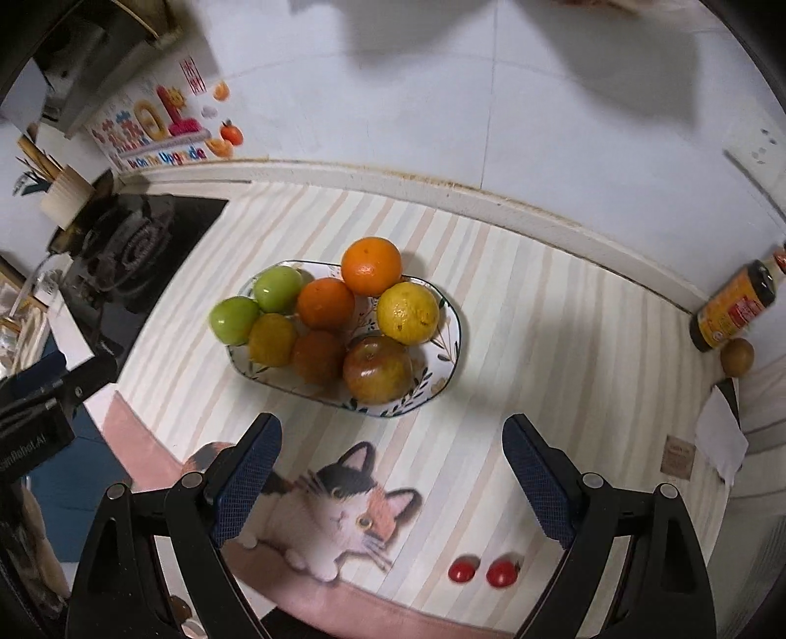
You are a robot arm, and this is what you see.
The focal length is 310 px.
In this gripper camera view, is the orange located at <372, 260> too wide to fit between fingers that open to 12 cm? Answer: no
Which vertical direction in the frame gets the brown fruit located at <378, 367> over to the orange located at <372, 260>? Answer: up
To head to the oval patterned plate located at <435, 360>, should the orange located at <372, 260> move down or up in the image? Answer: down
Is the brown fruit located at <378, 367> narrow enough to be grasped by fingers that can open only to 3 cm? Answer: no
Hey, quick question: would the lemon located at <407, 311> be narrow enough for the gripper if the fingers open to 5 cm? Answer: no
